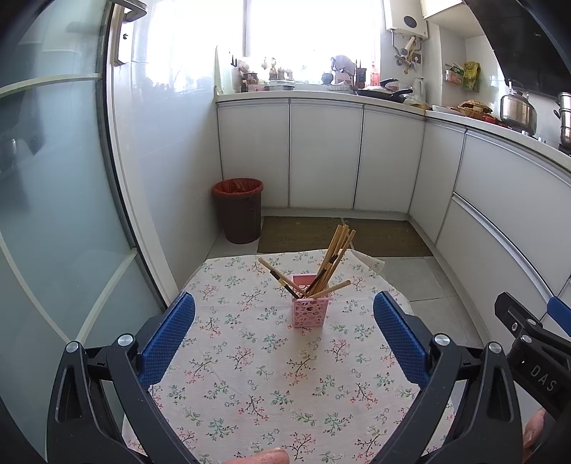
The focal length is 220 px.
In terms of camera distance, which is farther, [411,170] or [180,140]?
[411,170]

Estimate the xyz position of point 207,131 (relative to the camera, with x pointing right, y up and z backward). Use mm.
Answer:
(-391, 511, -976)

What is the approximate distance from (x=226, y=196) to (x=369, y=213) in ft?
2.975

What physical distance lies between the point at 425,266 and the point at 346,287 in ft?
2.396

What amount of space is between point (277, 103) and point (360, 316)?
3.498 feet

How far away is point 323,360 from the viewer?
38.9cm

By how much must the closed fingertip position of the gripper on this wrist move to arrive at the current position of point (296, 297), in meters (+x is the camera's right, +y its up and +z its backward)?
(0.021, -0.088, -0.279)

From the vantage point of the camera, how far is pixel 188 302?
0.102 metres

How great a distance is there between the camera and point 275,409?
0.300 m

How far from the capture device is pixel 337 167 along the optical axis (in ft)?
3.952

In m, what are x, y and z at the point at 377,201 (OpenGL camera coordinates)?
(0.585, 0.204, -1.310)

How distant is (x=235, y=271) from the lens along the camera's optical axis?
61.5 cm

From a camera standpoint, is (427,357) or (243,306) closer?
(427,357)

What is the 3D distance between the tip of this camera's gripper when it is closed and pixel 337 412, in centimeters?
34.1

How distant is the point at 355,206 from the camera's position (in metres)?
1.339

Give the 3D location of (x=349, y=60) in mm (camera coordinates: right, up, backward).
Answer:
(436, 1180, -1110)

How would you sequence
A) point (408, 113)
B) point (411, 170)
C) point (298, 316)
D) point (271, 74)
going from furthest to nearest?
point (271, 74), point (411, 170), point (408, 113), point (298, 316)

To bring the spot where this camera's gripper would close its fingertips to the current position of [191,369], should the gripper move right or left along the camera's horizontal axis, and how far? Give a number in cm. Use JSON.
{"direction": "left", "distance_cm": 19.2}

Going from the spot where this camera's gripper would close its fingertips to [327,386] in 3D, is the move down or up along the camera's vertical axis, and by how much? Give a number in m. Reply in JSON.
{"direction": "down", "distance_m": 0.256}

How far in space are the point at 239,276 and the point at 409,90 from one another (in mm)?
1220

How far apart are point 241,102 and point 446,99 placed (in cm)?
142.8

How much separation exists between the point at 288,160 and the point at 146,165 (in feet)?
2.673

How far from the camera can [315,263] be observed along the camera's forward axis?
2.071 feet

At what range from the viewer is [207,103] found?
2.998 ft

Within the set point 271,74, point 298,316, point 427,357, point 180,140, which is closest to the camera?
point 427,357

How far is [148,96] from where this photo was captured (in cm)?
47.7

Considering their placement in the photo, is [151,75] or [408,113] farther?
[408,113]
